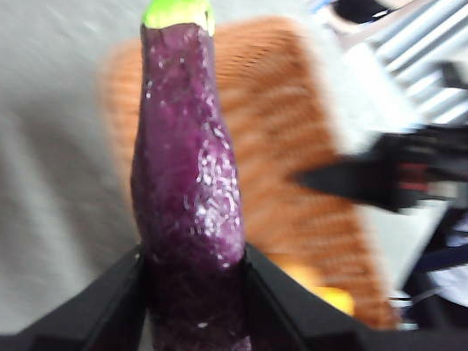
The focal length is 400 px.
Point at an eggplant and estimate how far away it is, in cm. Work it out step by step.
Location: (184, 185)
Opposite edges: (131, 183), (236, 171)
Size in pixels = √((236 − 131)² + (183 − 171)²) = 106 px
Actual size ≈ 2.9 cm
Distance = focal length × actual size ÷ size in pixels = 400 × 2.9 ÷ 106 = 10.9 cm
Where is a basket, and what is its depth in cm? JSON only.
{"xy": [274, 116], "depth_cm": 41.3}
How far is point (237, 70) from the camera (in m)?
0.409
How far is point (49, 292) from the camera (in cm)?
32.1
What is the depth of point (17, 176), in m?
0.351
